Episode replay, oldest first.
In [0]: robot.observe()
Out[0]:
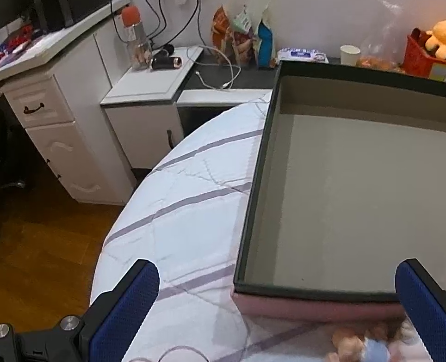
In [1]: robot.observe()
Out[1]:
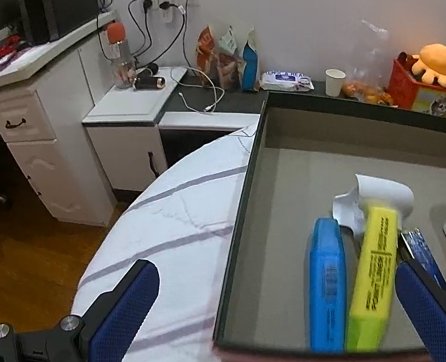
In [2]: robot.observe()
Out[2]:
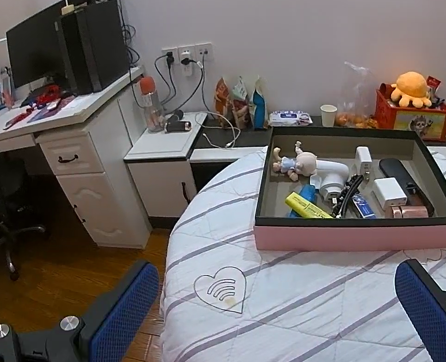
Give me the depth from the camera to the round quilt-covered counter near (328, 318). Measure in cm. 27.4 centimeters.
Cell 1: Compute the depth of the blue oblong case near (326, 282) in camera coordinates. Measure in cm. 17.5 centimeters.
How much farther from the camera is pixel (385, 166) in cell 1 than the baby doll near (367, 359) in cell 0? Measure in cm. 14.2 centimeters.
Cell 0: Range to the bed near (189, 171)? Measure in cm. 27.1 centimeters.
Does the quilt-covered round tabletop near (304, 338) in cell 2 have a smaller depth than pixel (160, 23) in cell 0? Yes.
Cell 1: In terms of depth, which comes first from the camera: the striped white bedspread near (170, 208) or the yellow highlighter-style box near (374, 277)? The yellow highlighter-style box.
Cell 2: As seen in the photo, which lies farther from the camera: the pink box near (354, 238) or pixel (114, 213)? Pixel (114, 213).
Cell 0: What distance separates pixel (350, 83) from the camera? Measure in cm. 27.1 centimeters.
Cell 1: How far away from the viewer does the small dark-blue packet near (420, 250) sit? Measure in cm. 17.8 centimeters.
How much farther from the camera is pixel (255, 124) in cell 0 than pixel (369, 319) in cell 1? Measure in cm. 15.6 centimeters.
